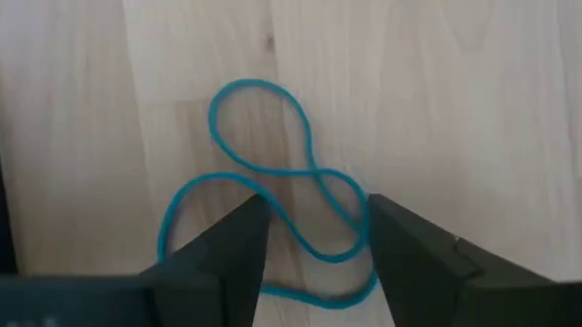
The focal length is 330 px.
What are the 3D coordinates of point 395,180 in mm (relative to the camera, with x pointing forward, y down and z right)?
(98, 5, 30)

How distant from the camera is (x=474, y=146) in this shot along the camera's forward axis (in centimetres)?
9.8

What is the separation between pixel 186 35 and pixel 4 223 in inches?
2.93

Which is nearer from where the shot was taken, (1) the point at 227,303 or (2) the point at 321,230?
(1) the point at 227,303

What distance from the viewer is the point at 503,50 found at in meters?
0.10

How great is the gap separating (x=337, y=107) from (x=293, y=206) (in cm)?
3.1

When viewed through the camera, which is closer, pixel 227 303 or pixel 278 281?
pixel 227 303

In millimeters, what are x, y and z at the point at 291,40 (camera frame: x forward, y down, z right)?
(94, -35, 0)

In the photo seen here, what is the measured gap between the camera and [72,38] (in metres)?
0.09

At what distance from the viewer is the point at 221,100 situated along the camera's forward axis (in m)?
0.09

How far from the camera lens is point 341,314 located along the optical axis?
9.9 cm

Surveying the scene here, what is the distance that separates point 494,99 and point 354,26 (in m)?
0.05

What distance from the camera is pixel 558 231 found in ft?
0.33

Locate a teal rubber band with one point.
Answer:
(267, 194)

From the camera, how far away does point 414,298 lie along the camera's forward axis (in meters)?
0.07

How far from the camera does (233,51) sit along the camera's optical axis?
0.09 metres

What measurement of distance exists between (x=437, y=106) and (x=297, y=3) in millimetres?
50
